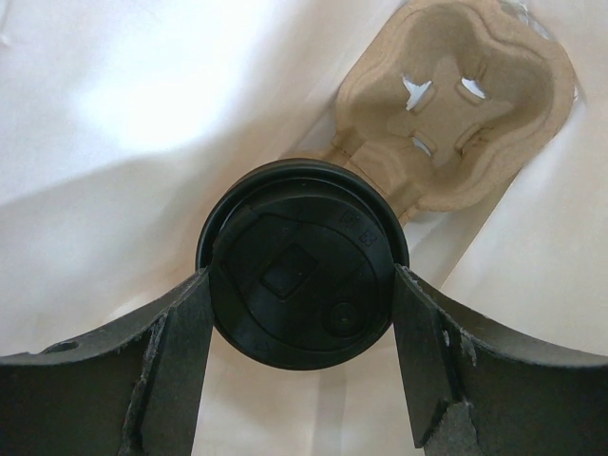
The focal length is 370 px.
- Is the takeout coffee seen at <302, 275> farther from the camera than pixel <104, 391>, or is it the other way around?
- the takeout coffee seen at <302, 275>
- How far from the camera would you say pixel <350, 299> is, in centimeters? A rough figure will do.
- 14 cm
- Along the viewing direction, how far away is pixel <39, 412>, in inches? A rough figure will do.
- 2 in
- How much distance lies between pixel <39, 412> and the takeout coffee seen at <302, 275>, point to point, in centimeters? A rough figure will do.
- 10 cm
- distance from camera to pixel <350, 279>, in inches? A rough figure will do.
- 6 in
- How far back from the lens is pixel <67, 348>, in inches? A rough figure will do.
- 3 in
